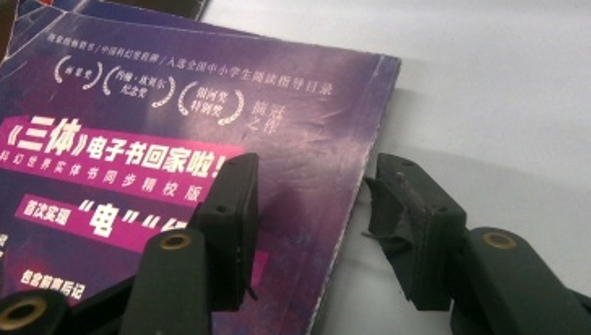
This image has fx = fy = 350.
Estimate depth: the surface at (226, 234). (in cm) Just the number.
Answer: 7.0
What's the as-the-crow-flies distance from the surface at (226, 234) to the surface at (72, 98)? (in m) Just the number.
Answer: 0.128
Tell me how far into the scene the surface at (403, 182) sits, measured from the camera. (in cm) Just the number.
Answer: 7.9
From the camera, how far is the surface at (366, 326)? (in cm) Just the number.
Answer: 10.2
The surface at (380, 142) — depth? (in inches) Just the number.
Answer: 4.4
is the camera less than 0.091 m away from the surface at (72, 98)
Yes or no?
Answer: no
